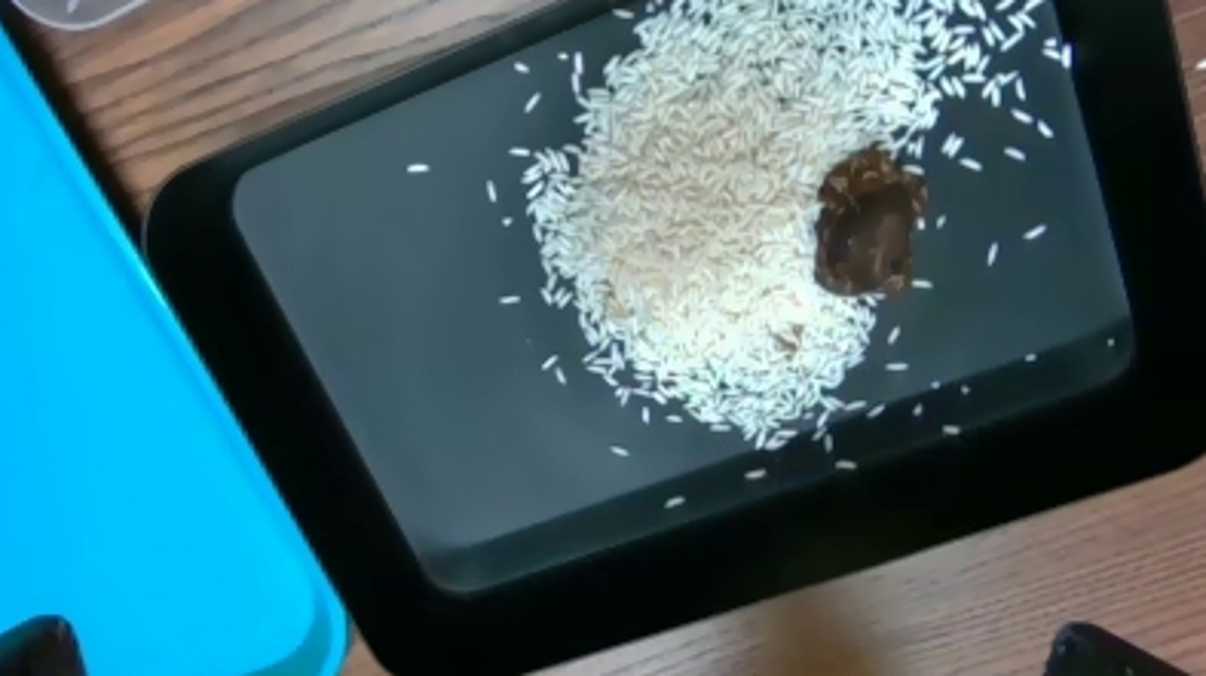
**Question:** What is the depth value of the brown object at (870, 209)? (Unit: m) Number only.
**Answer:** 0.281

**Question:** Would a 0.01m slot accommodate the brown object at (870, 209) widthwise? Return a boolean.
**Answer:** False

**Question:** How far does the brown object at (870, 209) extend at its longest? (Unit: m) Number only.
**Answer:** 0.044

